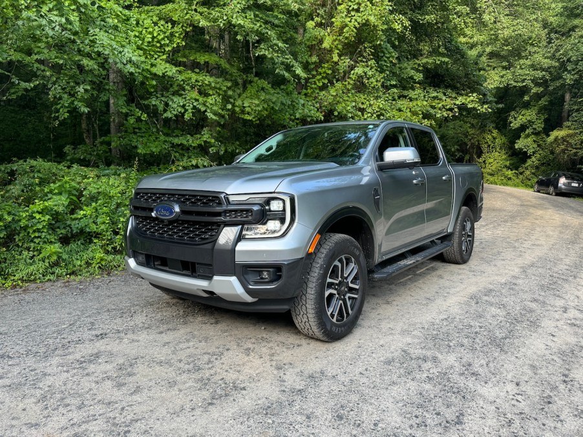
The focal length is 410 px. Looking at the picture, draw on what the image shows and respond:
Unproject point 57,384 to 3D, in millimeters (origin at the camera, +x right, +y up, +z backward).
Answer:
(-1516, -1077, -2670)

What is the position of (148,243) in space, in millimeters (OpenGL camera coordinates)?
(-1148, -200, -3309)

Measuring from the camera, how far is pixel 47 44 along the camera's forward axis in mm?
6441

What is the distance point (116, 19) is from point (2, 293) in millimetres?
4447

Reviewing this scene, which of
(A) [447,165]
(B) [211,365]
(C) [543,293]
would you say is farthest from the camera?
(A) [447,165]

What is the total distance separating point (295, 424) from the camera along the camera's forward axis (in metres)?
2.30

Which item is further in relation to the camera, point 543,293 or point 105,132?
point 105,132

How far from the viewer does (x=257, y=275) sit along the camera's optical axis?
290 cm

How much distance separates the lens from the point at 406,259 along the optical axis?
4.45 m

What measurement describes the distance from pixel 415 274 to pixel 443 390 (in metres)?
2.83

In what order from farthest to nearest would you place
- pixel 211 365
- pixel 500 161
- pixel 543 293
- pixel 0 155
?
pixel 500 161 > pixel 0 155 > pixel 543 293 > pixel 211 365

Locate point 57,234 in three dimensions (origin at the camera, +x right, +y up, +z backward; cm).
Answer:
(-310, -22, -547)

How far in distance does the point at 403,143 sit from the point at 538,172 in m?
31.9

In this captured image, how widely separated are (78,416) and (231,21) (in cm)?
701

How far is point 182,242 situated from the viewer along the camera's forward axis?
310 cm

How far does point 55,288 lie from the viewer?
4.70 meters

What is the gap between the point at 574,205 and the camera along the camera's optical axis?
52.8 feet

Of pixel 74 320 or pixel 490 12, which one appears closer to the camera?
pixel 74 320

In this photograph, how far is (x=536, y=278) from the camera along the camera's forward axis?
517cm

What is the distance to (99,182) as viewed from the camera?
244 inches

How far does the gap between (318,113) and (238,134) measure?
287cm

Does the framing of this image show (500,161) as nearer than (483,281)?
No

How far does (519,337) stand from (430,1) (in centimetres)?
1566
